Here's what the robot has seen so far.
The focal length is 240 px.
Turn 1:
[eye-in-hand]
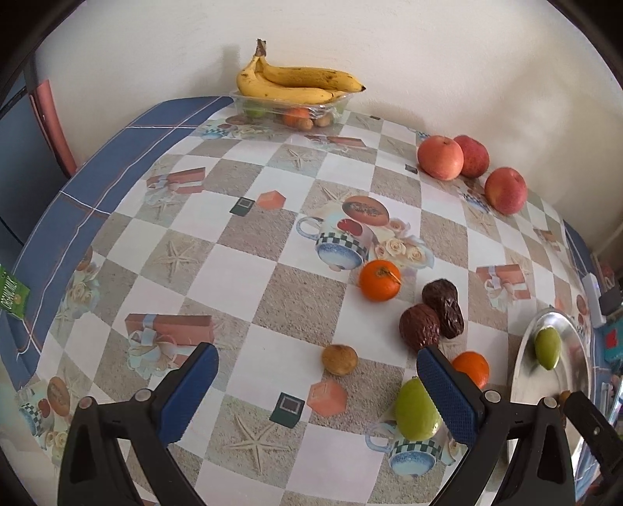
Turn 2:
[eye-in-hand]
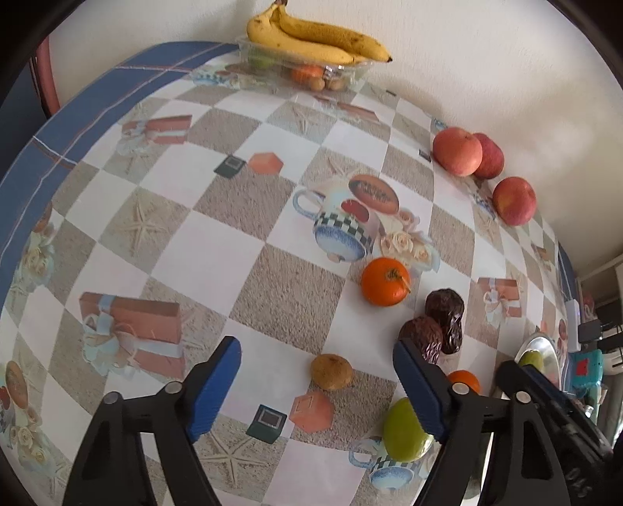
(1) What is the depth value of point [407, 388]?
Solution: 9.4 centimetres
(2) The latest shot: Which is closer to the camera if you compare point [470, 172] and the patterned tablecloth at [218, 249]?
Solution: The patterned tablecloth at [218, 249]
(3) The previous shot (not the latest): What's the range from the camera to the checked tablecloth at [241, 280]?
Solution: 20.5 centimetres
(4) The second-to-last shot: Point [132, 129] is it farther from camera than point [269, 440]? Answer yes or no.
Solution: Yes
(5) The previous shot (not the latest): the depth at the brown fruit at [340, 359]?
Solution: 16.1 centimetres
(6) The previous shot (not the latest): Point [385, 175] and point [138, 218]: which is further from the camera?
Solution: Point [385, 175]
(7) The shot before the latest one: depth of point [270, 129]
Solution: 33.6 centimetres
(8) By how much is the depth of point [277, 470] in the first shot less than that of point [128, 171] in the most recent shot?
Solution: 2.5 centimetres
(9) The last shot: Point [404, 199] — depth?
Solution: 22.2 centimetres
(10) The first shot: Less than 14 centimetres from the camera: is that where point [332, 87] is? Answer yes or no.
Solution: No
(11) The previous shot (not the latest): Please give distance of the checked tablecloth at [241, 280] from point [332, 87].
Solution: 32.1 centimetres
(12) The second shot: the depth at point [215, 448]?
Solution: 11.7 centimetres
